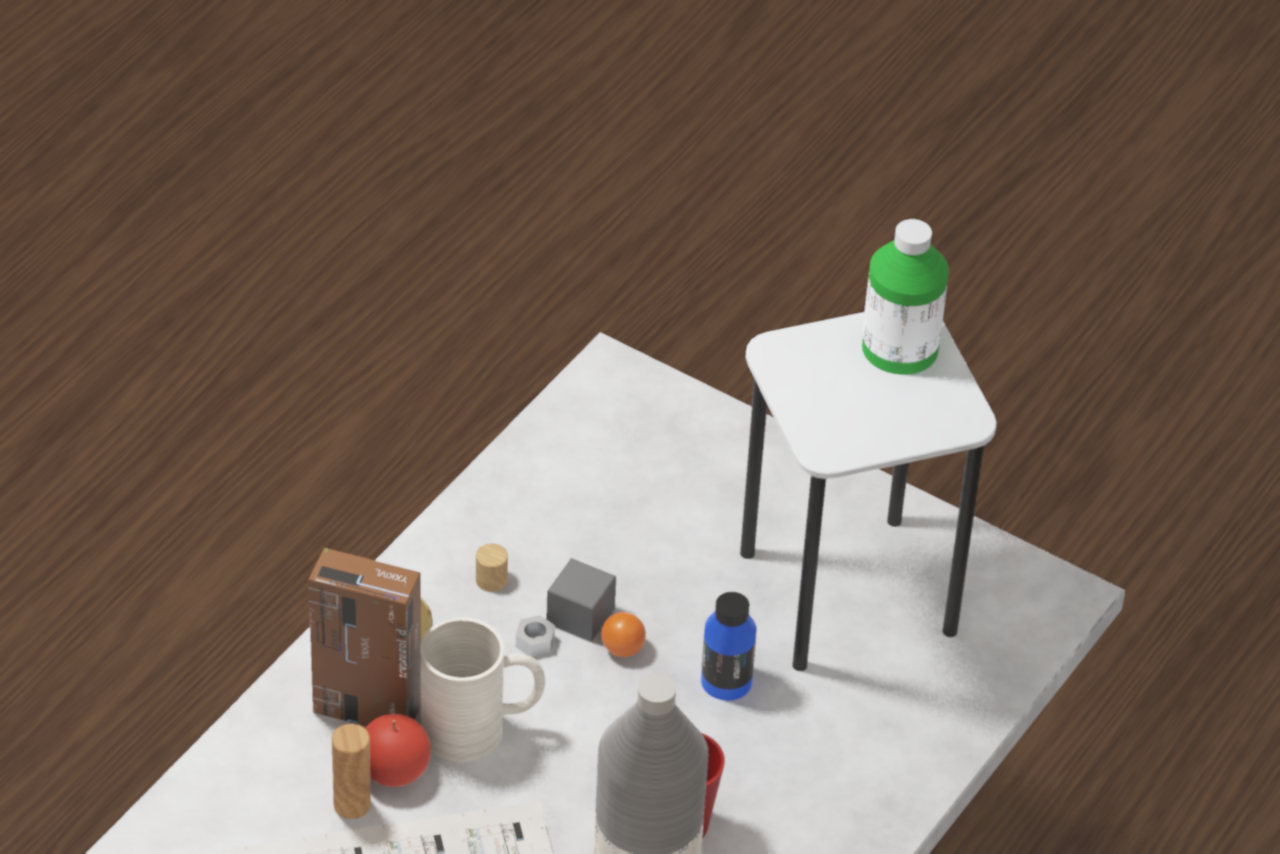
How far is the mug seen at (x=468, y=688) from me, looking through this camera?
3.37 metres

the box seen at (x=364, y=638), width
0.10 metres

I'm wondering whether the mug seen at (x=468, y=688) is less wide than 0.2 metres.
Yes

